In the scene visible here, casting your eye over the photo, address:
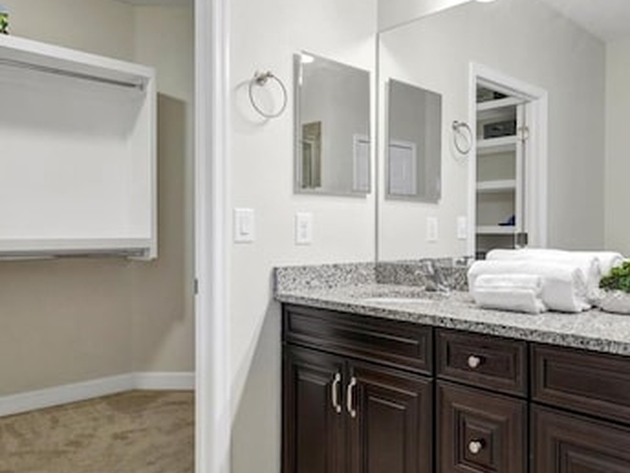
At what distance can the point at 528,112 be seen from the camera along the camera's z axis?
211cm

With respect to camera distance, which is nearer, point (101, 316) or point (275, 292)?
point (275, 292)

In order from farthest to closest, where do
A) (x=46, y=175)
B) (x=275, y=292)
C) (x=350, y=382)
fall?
1. (x=46, y=175)
2. (x=275, y=292)
3. (x=350, y=382)

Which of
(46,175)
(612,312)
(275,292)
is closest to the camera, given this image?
(612,312)

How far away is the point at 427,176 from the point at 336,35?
2.40 feet

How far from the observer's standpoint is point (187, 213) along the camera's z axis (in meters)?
4.26

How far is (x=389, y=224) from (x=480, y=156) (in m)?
0.53

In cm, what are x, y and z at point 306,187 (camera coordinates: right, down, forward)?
(-2, -20, 240)

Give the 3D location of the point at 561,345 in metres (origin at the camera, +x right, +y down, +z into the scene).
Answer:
(0.60, 0.27, 1.32)

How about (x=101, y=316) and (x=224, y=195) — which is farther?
(x=101, y=316)

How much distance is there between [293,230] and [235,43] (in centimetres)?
74

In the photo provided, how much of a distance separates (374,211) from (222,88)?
88 centimetres

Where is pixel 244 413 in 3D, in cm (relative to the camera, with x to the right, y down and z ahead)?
(-26, 68, 223)

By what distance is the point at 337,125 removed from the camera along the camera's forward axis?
2.52 m

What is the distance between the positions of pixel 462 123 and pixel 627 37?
72 cm

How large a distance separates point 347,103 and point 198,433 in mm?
1482

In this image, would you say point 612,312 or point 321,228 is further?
point 321,228

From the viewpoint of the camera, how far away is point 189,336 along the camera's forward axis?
4237mm

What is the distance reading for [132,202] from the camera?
4.01 metres

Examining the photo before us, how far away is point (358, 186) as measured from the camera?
8.45 feet

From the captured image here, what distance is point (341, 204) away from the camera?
2.52m

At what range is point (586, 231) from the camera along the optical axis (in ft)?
6.26

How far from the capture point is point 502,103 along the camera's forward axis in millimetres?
2206
